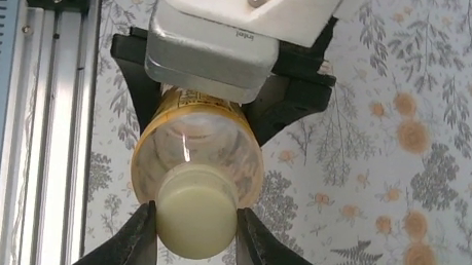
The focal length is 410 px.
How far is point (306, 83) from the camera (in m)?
0.189
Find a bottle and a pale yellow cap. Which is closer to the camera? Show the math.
Bottle: at (197, 159), depth ≈ 16.3 cm
Pale yellow cap: at (197, 197), depth ≈ 13.5 cm
Comparison: 13.5 < 16.3
Answer: pale yellow cap
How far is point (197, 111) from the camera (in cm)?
16.4
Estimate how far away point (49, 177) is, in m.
0.428
